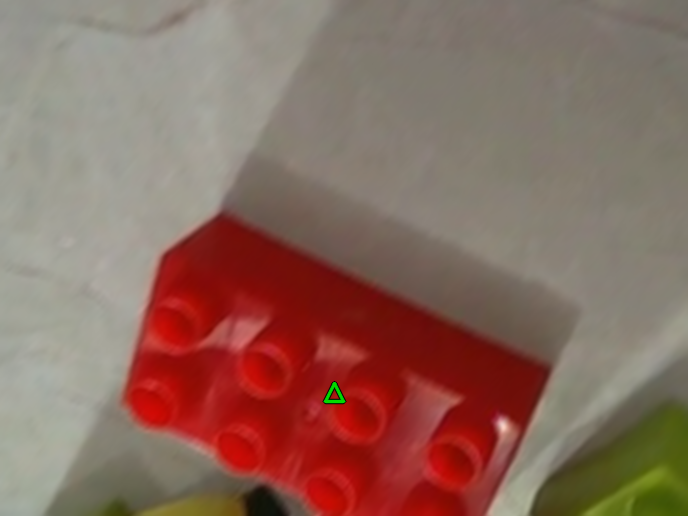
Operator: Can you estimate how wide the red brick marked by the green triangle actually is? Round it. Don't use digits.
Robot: Four centimetres
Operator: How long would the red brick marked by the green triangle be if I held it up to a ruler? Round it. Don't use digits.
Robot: Six centimetres
